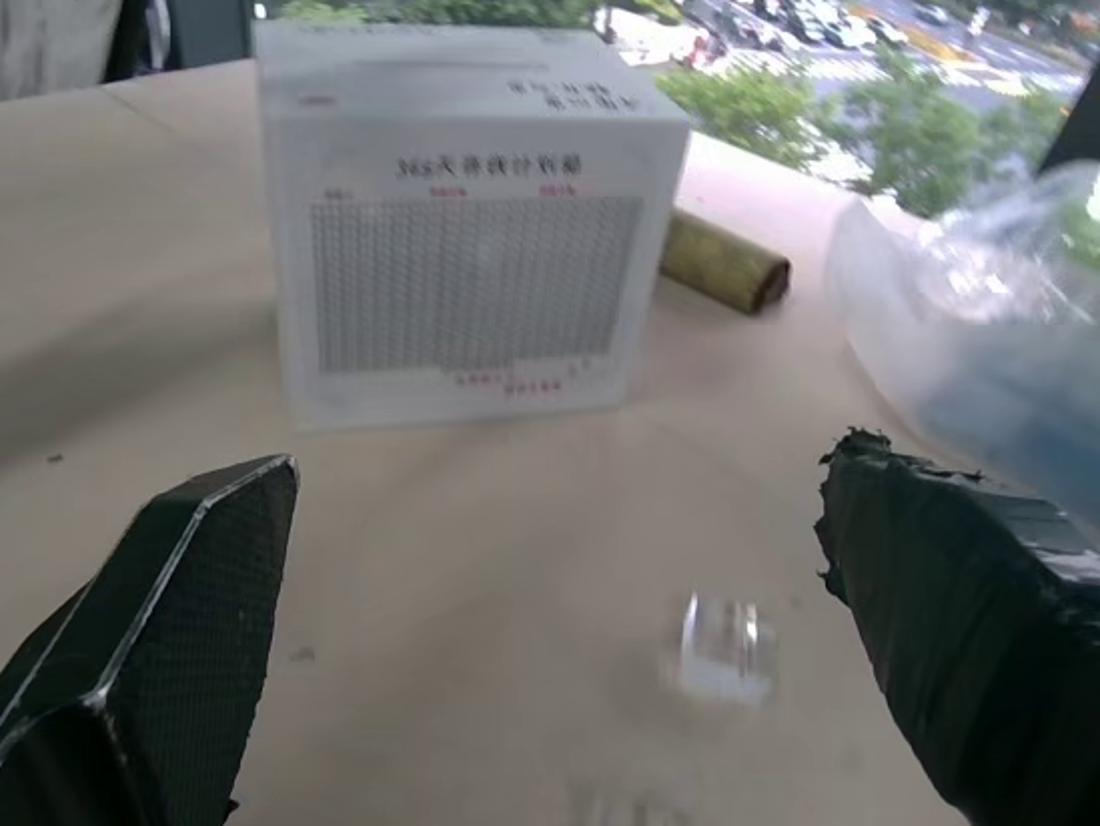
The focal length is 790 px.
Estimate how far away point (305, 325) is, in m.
0.32
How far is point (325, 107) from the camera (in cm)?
28.1
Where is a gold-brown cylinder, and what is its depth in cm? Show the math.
Location: (724, 261)
Edge pixels: (708, 296), (737, 234)
Size in the image = √((737 − 708)² + (296 − 234)²) = 68 px
Actual size ≈ 4.1 cm
Distance = focal length × actual size / size in the image = 790 × 4.1 / 68 = 47.6 cm
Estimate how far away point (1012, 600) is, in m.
0.07
